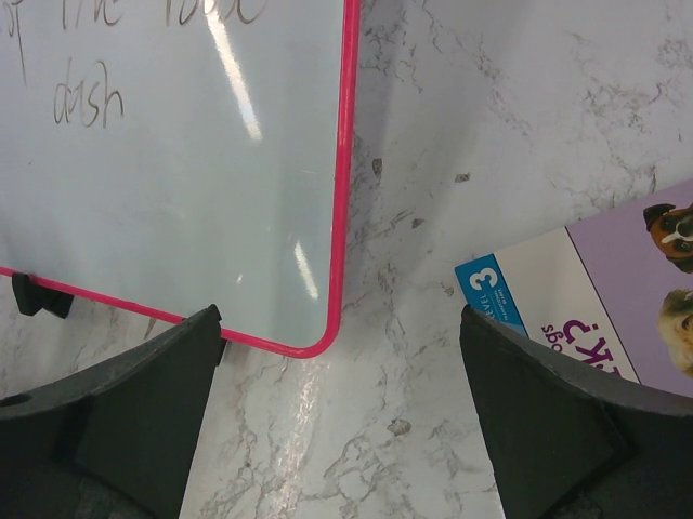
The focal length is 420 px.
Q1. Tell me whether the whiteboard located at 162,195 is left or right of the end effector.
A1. Left

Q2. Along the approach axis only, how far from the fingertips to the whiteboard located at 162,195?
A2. 100 mm

